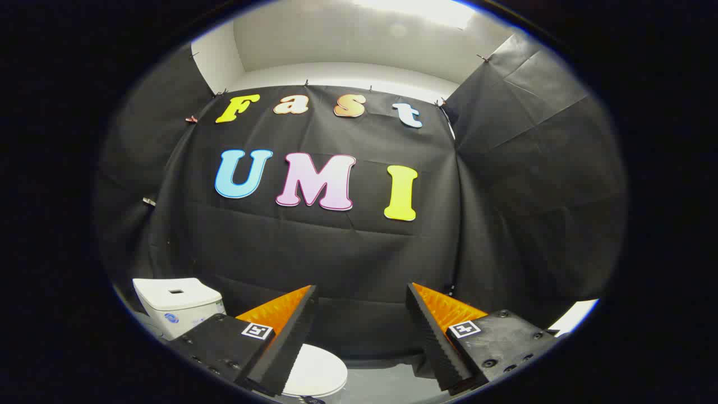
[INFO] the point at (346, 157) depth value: 824 mm
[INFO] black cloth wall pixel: (336, 258)
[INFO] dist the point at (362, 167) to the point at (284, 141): 441 mm
